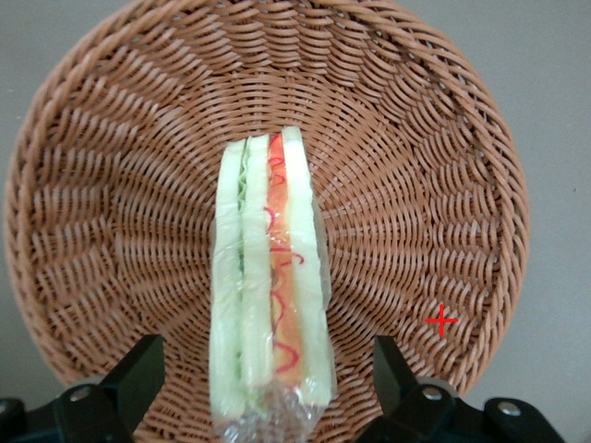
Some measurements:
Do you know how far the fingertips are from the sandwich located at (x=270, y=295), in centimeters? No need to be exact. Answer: 3 centimeters
